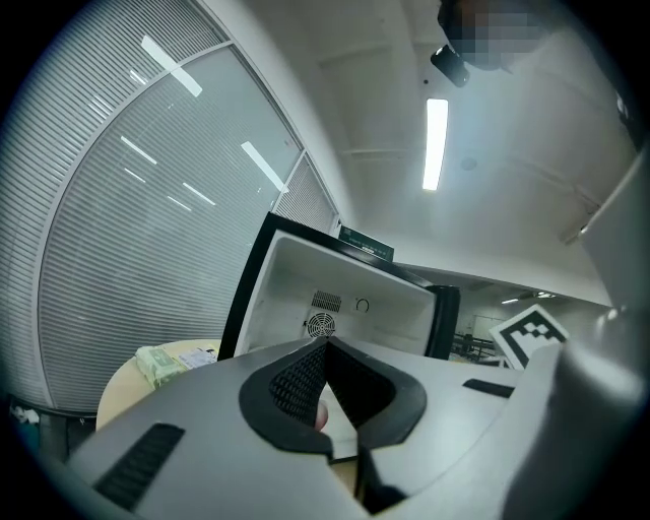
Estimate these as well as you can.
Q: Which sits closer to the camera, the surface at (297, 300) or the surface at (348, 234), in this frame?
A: The surface at (348, 234)
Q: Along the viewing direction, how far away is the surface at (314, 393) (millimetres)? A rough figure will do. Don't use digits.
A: Eighty-six millimetres
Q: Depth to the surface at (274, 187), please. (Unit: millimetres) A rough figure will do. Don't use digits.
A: One thousand ninety-nine millimetres
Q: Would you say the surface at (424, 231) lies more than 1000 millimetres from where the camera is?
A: Yes
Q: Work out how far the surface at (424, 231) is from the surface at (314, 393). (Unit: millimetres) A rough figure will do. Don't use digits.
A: Three thousand two hundred four millimetres
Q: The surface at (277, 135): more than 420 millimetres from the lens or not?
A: Yes
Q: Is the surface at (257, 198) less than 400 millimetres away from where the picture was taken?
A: No
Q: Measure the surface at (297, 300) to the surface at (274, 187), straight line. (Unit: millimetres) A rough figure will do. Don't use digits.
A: One thousand fifteen millimetres
